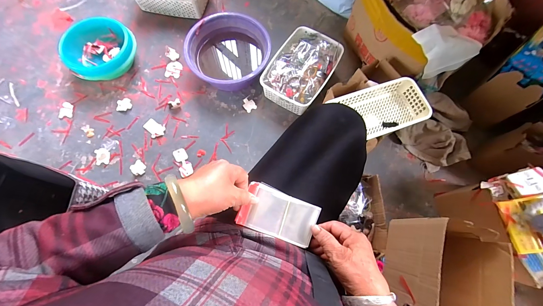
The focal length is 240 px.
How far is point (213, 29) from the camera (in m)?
0.805
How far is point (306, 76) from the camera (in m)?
0.810
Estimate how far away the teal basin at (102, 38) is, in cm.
86.7
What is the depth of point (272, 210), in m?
0.350
